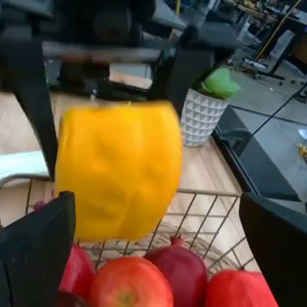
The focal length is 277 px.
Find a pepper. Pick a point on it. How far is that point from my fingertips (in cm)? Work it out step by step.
Where the fingertips would meet: pixel (162, 202), depth ~ 10.9 cm
Pepper: pixel (117, 166), depth ~ 13.0 cm
Ahead = object depth - fingertip depth = 13.0 - 10.9 = 2.1 cm
Right of the fingertips ~ -1.9 cm
Down from the fingertips ~ -1.3 cm
Distance = sqrt(ahead**2 + right**2 + down**2) = sqrt(2.1**2 + (-1.9)**2 + (-1.3)**2) = 3.1 cm
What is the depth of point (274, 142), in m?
2.925
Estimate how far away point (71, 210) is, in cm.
9.9
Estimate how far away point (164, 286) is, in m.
0.223
